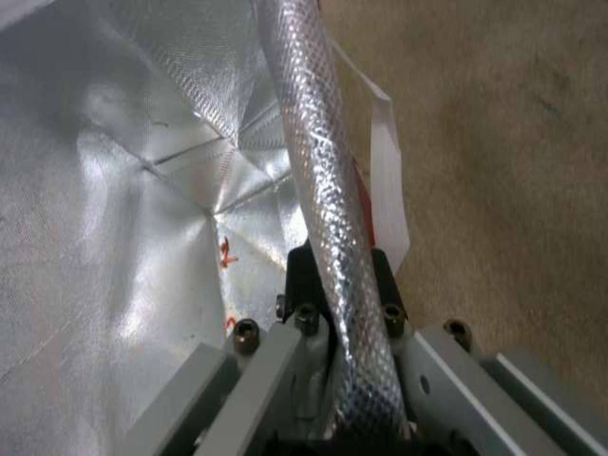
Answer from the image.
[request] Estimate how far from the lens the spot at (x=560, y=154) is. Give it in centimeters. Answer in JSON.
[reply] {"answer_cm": 49.8}
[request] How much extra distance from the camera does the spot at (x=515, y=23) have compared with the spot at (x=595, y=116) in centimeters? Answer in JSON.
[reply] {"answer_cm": 10.4}
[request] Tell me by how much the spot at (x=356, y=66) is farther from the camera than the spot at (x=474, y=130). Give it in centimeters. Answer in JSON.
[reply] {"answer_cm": 11.5}
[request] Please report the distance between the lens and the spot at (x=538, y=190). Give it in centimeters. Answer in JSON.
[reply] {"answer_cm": 48.4}
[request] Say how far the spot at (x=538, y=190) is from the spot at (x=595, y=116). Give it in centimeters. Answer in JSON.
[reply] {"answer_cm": 15.5}
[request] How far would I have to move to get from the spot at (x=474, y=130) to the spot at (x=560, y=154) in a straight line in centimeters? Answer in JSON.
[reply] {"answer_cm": 13.3}
